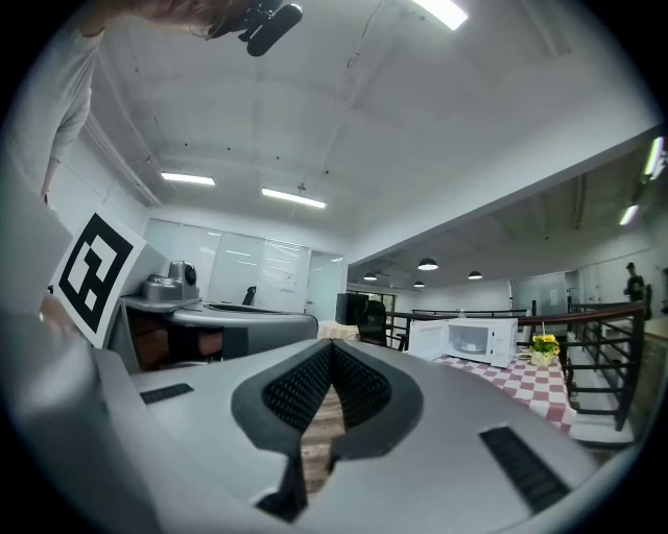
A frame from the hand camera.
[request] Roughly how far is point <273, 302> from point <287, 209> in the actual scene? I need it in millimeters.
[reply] Roughly 2426 millimeters.
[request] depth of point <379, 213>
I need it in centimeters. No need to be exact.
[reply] Somewhere near 338 centimeters.
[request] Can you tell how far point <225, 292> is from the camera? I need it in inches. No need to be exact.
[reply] It's 122 inches away.
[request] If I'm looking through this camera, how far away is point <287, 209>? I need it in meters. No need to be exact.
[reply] Around 3.94 meters.
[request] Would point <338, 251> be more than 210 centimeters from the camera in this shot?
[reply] yes
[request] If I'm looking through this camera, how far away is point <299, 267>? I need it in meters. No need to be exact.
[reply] About 3.86 meters.
